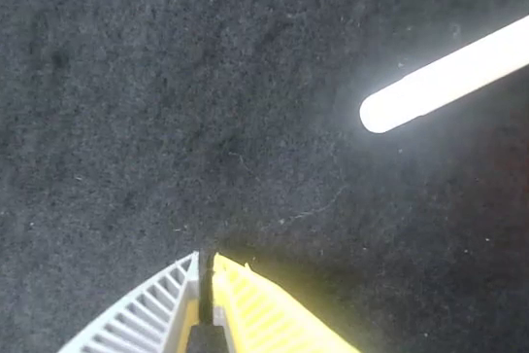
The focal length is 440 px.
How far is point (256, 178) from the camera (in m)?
0.15
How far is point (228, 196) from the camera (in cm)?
14.8
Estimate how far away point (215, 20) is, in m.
0.15
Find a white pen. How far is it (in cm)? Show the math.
Pixel: (466, 70)
Opposite edges: (461, 48), (480, 87)
Span in the image = sqrt((480 - 461)**2 + (87 - 48)**2) = 43 px
True span ~ 1.3 cm
Depth = focal length * true span / span in the image = 440 * 1.3 / 43 = 13.3 cm
